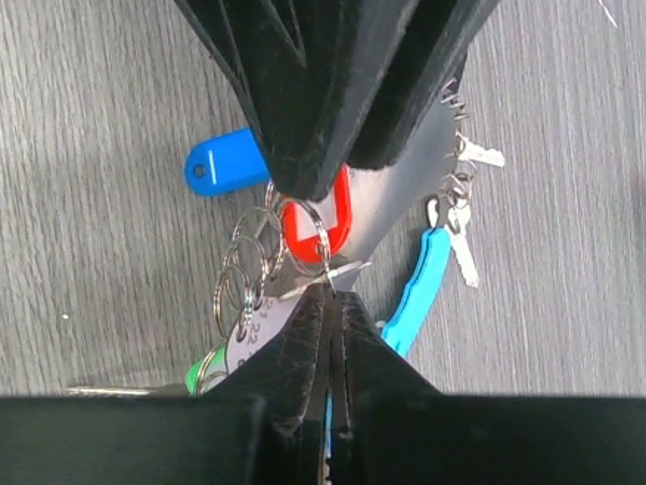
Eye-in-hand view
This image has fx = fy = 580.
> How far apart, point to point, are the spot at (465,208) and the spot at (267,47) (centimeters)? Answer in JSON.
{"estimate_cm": 20.6}
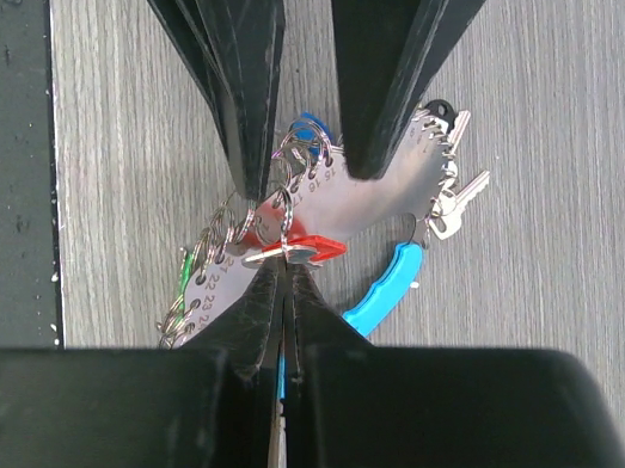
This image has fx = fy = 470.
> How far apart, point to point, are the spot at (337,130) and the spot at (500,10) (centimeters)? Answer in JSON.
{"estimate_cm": 13.4}
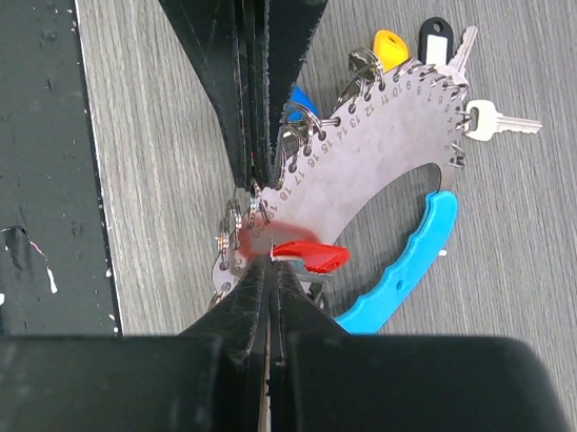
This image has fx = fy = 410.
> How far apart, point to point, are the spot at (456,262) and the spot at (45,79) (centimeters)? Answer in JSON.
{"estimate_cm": 25.5}
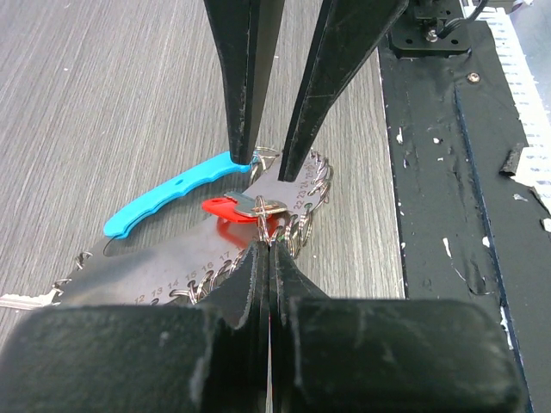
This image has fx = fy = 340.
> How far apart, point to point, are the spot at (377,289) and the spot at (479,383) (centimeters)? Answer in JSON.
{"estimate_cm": 19.7}
